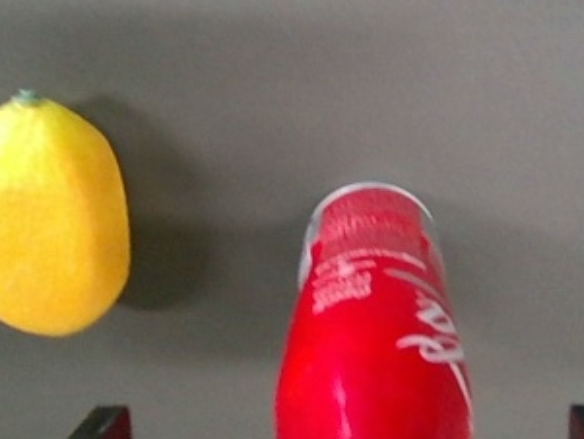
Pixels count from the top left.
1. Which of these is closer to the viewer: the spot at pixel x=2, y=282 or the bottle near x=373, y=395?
bottle near x=373, y=395
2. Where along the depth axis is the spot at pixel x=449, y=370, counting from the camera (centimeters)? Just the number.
17.0
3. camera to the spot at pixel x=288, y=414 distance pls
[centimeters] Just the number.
17.2
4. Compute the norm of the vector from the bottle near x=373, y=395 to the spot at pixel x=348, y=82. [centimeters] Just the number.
12.9
